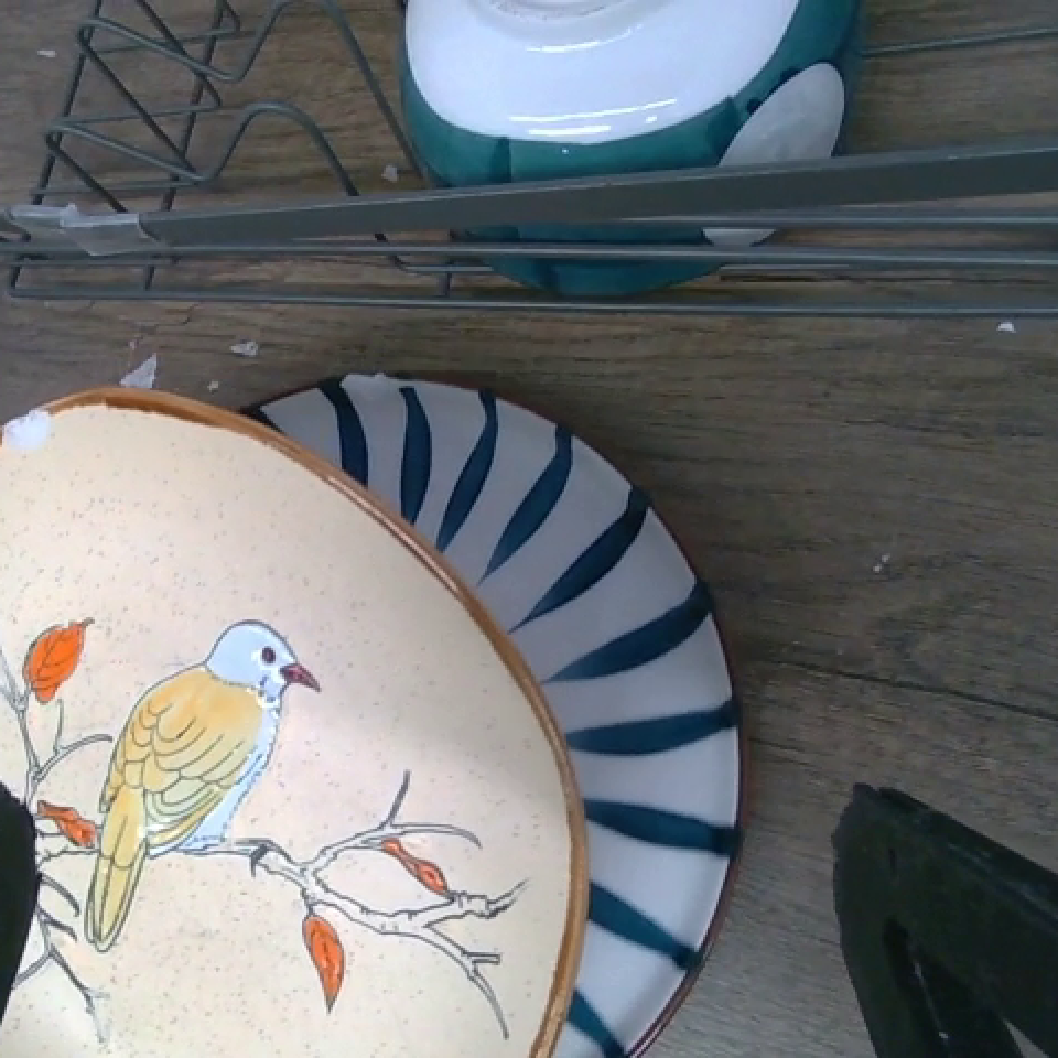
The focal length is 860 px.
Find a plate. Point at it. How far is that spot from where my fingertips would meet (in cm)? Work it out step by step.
Where the fingertips would meet: pixel (435, 839), depth ≈ 9.5 cm
Plate: pixel (536, 519), depth ≈ 22.6 cm
Forward = object depth − fingertip depth = 22.6 − 9.5 = 13.1 cm
Right of the fingertips ≈ 2.9 cm
Down from the fingertips ≈ -3.7 cm
Straight-line distance = √(forward² + right² + down²) = √(13.1² + 2.9² + (-3.7)²) = 13.9 cm
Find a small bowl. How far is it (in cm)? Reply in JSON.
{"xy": [521, 89], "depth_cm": 18.5}
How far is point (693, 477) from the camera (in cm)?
23.0
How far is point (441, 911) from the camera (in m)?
0.183
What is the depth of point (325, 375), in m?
0.276
